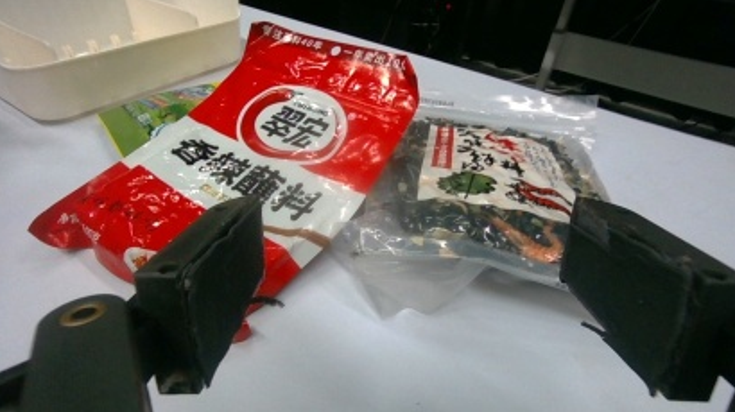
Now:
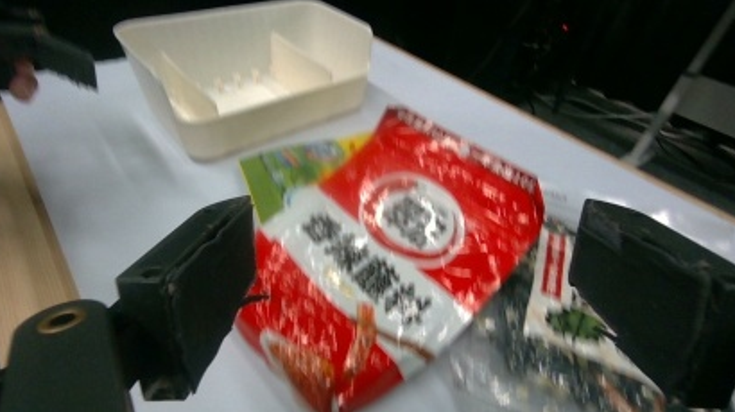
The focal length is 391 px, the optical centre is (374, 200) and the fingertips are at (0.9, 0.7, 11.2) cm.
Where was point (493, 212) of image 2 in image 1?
[372, 103]
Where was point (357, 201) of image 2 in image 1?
[232, 121]
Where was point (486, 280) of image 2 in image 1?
[374, 161]
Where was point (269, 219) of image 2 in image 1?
[133, 152]
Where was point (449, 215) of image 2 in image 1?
[330, 115]
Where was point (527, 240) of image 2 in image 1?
[409, 121]
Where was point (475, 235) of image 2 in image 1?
[358, 127]
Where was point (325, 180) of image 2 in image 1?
[195, 108]
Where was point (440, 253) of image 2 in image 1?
[325, 150]
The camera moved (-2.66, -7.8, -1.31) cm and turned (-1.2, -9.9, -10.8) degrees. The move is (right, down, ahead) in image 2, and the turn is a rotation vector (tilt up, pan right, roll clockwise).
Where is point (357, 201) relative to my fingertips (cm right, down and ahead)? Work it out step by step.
In image 1: (232, 121)
Lens distortion: small
Without the rotation = (232, 121) rotated by (1.2, 9.9, 10.8) degrees = (321, 98)
Shift in y = 98 - 201 = -103 px
Pixels from centre = 98 - 200 = -102 px
Depth = (focal length * move down - pixels from centre * move ahead) / shift = (391 * (-7.8) - (-102) * (-1.31)) / (-103) = (-3049.8 - 133.62) / (-103) = -3183.42 / (-103) = 30.9 cm
Right of the camera = (x - centre x) * depth / focal length = (357 - 374) * 30.9 / 391 = -1.3 cm
Down from the camera = (y - centre y) * depth / focal length = (201 - 200) * 30.9 / 391 = 0.1 cm
From the fingertips = (right, down, depth) - fingertips = (-1.3, 0.1, 30.9) - (0.9, 0.7, 11.2) = (-2.2, -0.6, 19.7) cm
Between the fingers? no
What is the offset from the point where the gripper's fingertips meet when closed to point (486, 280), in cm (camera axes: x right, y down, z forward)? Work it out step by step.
In image 1: (374, 161)
Lens distortion: small
Without the rotation = (374, 161) rotated by (1.2, 9.9, 10.8) degrees = (450, 159)
Shift in y = 159 - 280 = -121 px
Pixels from centre = 159 - 200 = -41 px
Depth = (focal length * move down - pixels from centre * move ahead) / shift = (391 * (-7.8) - (-41) * (-1.31)) / (-121) = (-3049.8 - 53.71) / (-121) = -3103.51 / (-121) = 25.6 cm
Right of the camera = (x - centre x) * depth / focal length = (486 - 374) * 25.6 / 391 = 7.3 cm
Down from the camera = (y - centre y) * depth / focal length = (280 - 200) * 25.6 / 391 = 5.2 cm
From the fingertips = (right, down, depth) - fingertips = (7.3, 5.2, 25.6) - (0.9, 0.7, 11.2) = (6.4, 4.5, 14.4) cm
Between the fingers? no
